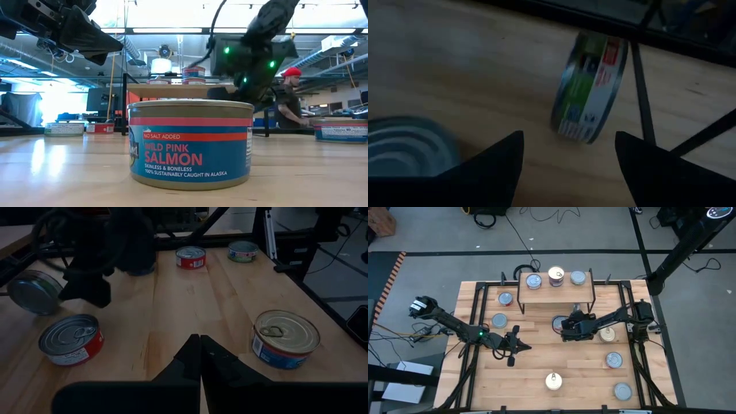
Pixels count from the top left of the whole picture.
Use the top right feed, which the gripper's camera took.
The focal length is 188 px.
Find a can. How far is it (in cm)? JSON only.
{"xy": [589, 86], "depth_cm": 11.2}
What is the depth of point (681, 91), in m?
0.232
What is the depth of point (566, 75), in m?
0.115
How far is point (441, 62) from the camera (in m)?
0.201
